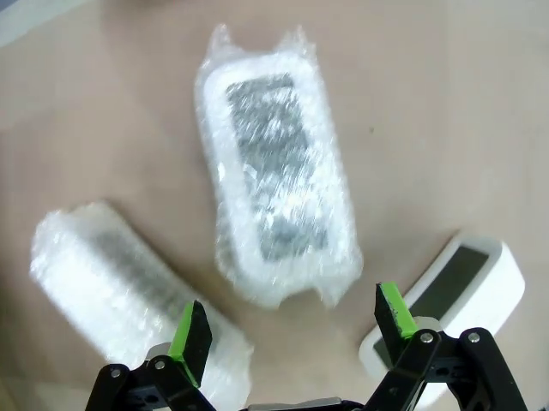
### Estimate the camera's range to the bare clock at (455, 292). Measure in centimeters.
Approximately 18.7 cm.

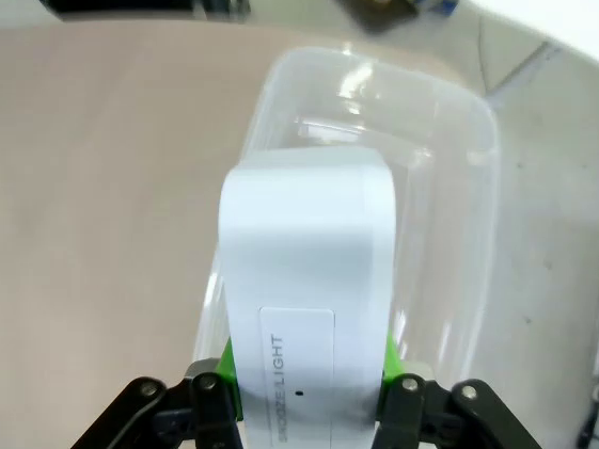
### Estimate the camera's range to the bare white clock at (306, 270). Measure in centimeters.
Approximately 9.2 cm.

